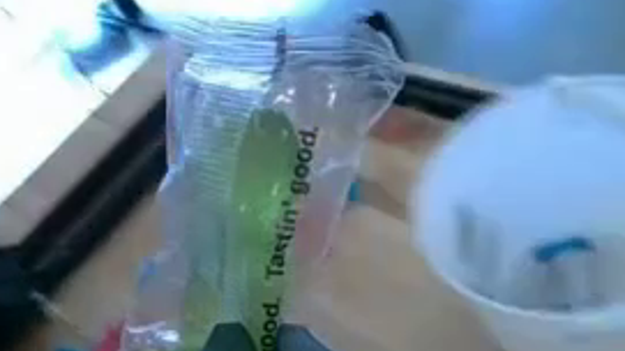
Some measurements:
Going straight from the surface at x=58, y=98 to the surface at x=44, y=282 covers 2115 millimetres.
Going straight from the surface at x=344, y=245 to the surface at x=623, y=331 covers 252 millimetres.
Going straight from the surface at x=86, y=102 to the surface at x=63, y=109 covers 88 millimetres.
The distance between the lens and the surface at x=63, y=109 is 2529 millimetres.
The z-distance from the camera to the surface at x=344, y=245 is 560 millimetres.
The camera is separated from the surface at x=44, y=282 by 638 millimetres.
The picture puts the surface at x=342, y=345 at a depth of 503 millimetres.
